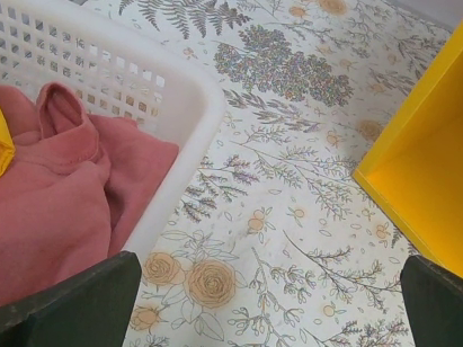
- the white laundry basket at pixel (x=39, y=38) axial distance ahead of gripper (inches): 8.2
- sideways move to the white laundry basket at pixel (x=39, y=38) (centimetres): left by 16.2
